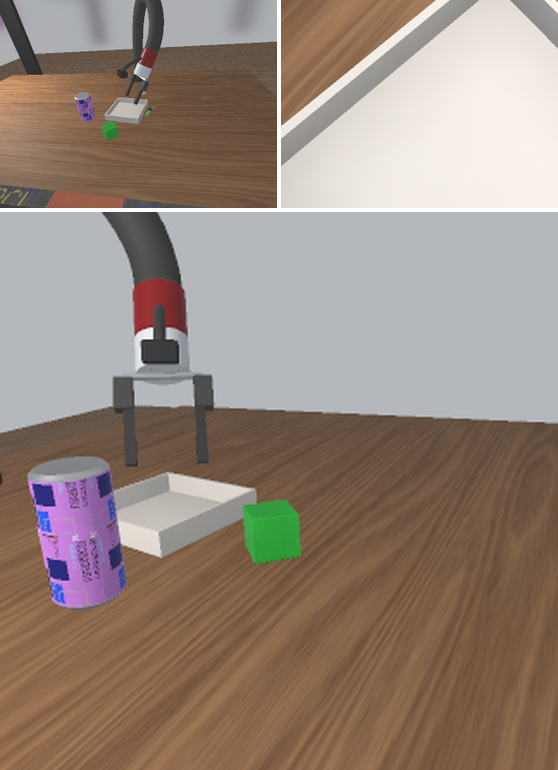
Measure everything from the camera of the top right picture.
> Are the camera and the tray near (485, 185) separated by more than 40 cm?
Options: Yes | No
No
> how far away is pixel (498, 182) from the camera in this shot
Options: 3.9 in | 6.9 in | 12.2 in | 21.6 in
6.9 in
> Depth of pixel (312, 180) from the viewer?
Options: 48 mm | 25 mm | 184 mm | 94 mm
184 mm
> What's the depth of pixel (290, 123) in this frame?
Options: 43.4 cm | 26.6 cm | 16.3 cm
16.3 cm
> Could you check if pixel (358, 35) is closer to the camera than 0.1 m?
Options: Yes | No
No
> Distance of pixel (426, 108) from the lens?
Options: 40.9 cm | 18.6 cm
18.6 cm
